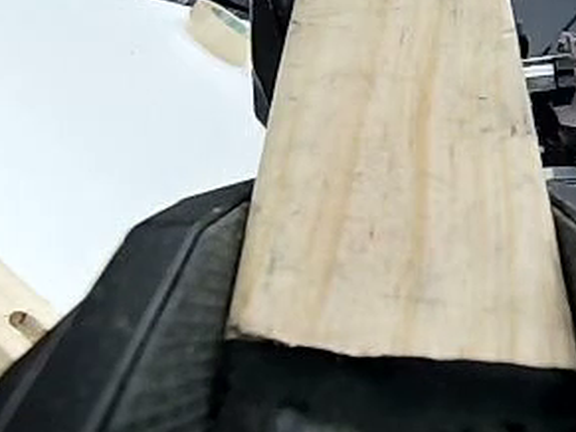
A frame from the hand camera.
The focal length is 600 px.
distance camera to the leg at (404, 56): 3.7 in
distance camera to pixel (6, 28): 23.7 in
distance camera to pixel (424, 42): 3.7 in
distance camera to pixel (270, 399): 2.8 in
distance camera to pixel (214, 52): 36.5 in
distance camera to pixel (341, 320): 2.9 in
